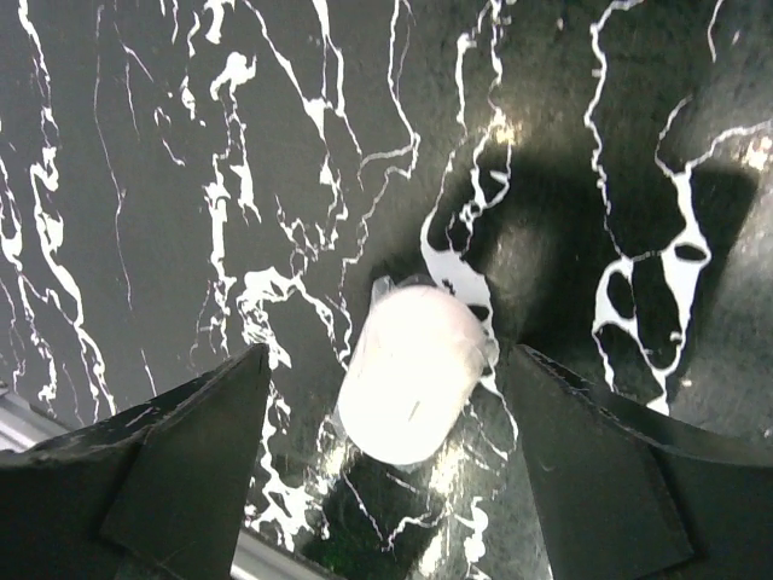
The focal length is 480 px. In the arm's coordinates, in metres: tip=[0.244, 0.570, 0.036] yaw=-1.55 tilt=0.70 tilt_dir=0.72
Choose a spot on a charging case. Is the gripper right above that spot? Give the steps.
Charging case: at (410, 376)
Going straight down, the gripper lands at: (385, 356)
Offset right in the picture ≈ 0.008 m
Offset up in the picture ≈ -0.006 m
Picture right, in the arm's axes = (cos(yaw), sin(yaw)) = (cos(-1.55), sin(-1.55)) = (0.021, -1.000)
Picture up, in the arm's axes = (-sin(yaw), cos(yaw)) = (1.000, 0.021)
Move = offset right × picture right + offset up × picture up = 0.008 × (0.021, -1.000) + (-0.006) × (1.000, 0.021) = (-0.006, -0.008) m
Goal = tip + move = (0.244, 0.570) + (-0.006, -0.008) = (0.238, 0.562) m
Distance to move = √((-0.006)² + (-0.008)²) = 0.010 m
Lined up (within 0.02 m)? 0.010 < 0.02, so yes
